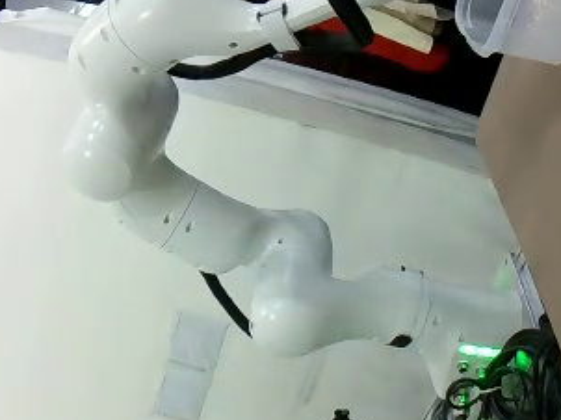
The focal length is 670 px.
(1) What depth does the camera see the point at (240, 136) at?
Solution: about 201 cm
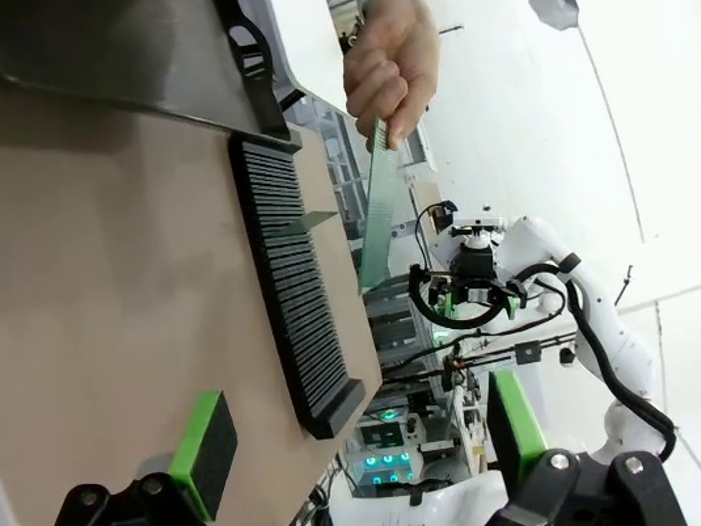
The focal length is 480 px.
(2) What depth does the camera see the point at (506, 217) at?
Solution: about 372 cm
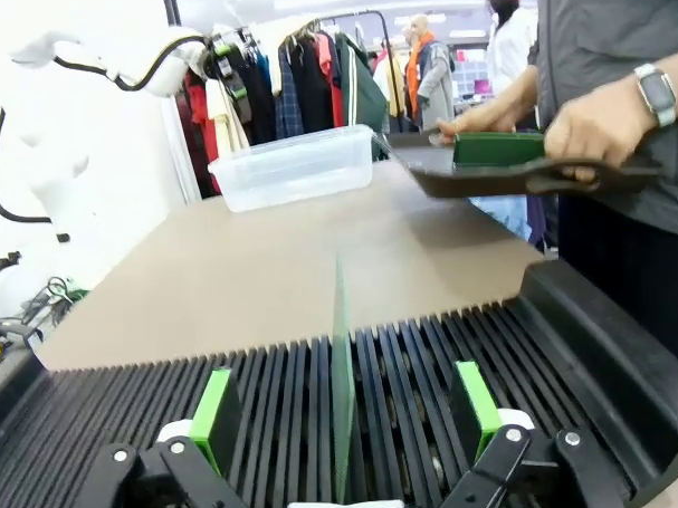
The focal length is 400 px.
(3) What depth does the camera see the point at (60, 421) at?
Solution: about 22 cm
